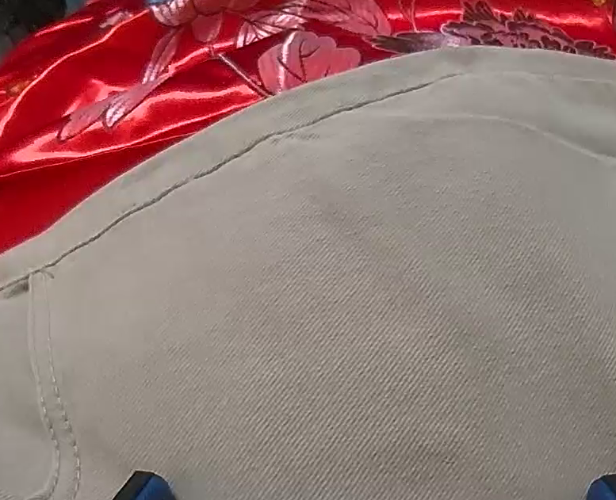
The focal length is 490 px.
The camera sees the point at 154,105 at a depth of 18.6 centimetres.
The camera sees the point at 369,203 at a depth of 13.3 centimetres.
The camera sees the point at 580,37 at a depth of 22.5 centimetres.
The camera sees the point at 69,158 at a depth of 16.7 centimetres.
